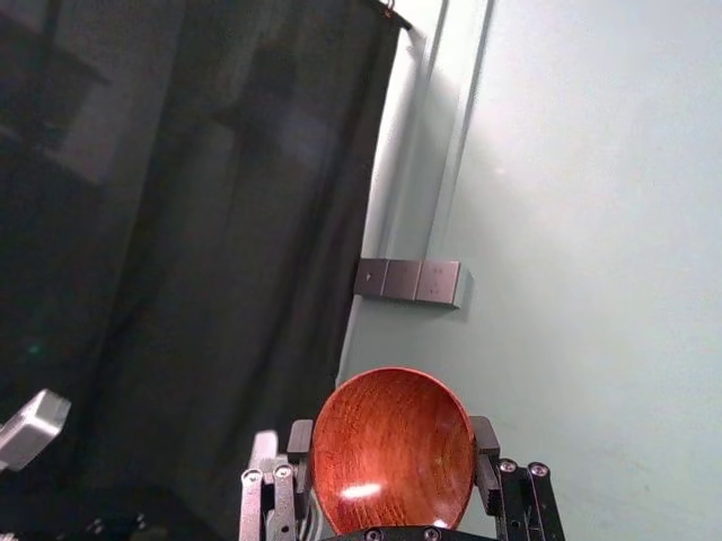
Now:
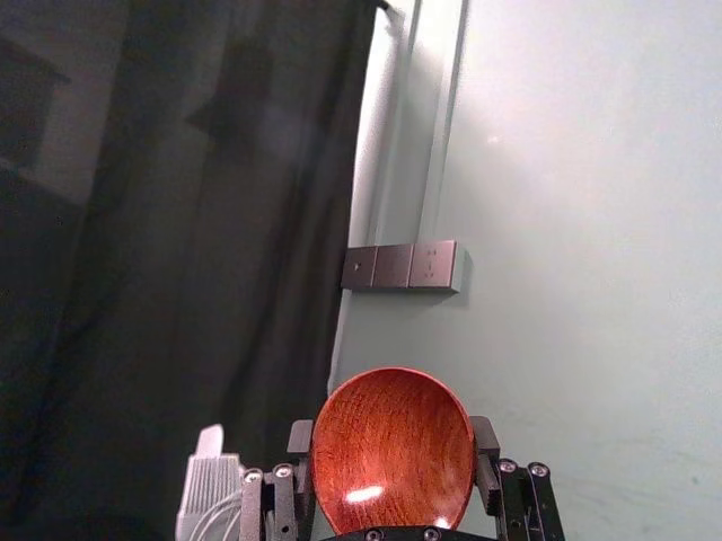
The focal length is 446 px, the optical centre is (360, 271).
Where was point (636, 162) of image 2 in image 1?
[625, 208]
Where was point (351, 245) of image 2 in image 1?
[364, 255]
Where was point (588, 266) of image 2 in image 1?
[575, 296]
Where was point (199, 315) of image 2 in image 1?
[225, 314]
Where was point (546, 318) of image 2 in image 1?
[536, 339]
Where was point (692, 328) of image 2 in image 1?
[658, 359]
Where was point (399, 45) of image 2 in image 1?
[419, 67]
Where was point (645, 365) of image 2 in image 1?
[617, 388]
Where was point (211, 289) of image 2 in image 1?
[237, 291]
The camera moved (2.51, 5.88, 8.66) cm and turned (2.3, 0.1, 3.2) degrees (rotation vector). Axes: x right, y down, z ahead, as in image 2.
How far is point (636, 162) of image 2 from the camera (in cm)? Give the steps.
Same point in image 1: (625, 208)
Lens distortion: small
With the camera's turn undone = (625, 208) rotated by (-2.3, -0.1, -3.2) degrees = (619, 212)
Disparity in y = 212 − 162 = 50 px
Pixels from centre = 212 − 271 = -59 px
Depth = (focal length × move down − pixels from centre × move ahead) / disparity = (446 × 5.88 − (-59) × 8.66) / 50 = (2622.48 − (-510.94)) / 50 = 3133.42 / 50 = 62.7 cm
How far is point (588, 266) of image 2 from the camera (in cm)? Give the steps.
Same point in image 1: (575, 296)
Lens distortion: small
With the camera's turn undone = (575, 296) rotated by (-2.3, -0.1, -3.2) degrees = (576, 302)
Disparity in y = 302 − 266 = 36 px
Pixels from centre = 302 − 271 = 31 px
Depth = (focal length × move down − pixels from centre × move ahead) / disparity = (446 × 5.88 − 31 × 8.66) / 36 = (2622.48 − 268.46) / 36 = 2354.02 / 36 = 65.4 cm
